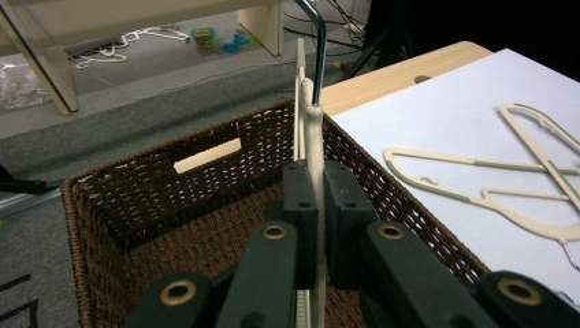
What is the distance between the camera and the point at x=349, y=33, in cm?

Maybe 207.7 cm.

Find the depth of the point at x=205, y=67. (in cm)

Around 177.8 cm.

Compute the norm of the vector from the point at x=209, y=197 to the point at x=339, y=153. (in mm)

Roughly 173 mm in a straight line.

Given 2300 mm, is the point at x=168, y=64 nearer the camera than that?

Yes

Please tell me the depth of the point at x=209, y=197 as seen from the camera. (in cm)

37.7 cm, roughly.

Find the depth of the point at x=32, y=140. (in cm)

134.6 cm, roughly.

